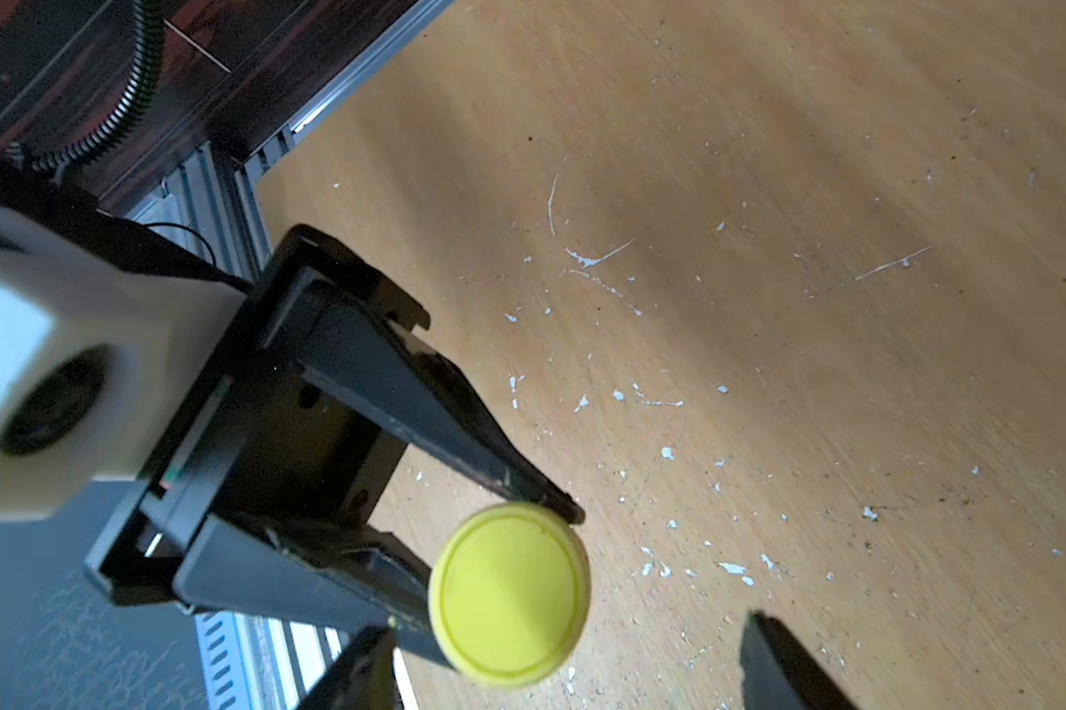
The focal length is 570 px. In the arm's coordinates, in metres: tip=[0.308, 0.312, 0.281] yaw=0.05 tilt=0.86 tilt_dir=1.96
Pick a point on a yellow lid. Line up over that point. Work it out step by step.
Yellow lid: at (513, 564)
Going straight down, the gripper lands at: (721, 573)
Gap right in the image: about -0.015 m
Gap up in the image: about 0.012 m
Image right, in the arm's axes = (cos(yaw), sin(yaw)) = (cos(0.05), sin(0.05)) = (0.999, 0.050)
Image up, in the arm's axes = (-sin(yaw), cos(yaw)) = (-0.050, 0.999)
Move = gap right * image right + gap up * image up = -0.015 * (0.999, 0.050) + 0.012 * (-0.050, 0.999) = (-0.016, 0.011) m
New position = tip + move = (0.308, 0.312) + (-0.016, 0.011) = (0.292, 0.323) m
Distance to move = sqrt((-0.016)^2 + 0.011^2) = 0.019 m
Lined up to begin with (within 0.02 m)? 0.019 < 0.02, so yes
